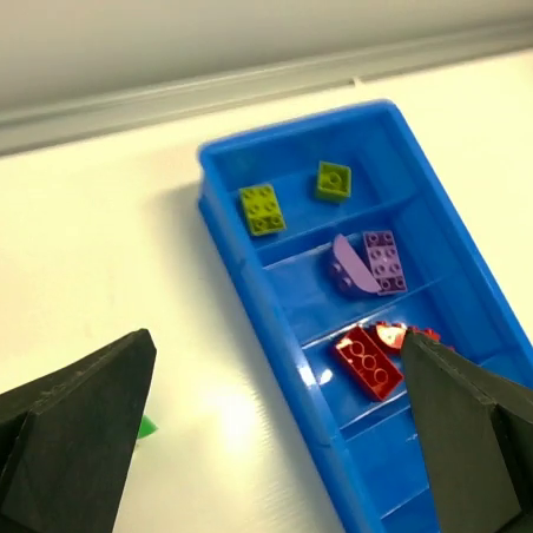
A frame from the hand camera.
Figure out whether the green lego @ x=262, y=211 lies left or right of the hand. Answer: left
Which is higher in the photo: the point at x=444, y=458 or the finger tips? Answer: the finger tips
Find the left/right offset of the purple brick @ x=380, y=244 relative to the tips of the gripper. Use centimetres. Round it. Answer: right by 9 cm
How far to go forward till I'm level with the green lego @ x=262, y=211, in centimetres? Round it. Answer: 25 cm
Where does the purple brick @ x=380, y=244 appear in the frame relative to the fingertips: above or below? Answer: above
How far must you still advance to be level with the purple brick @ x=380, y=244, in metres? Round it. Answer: 0.24 m
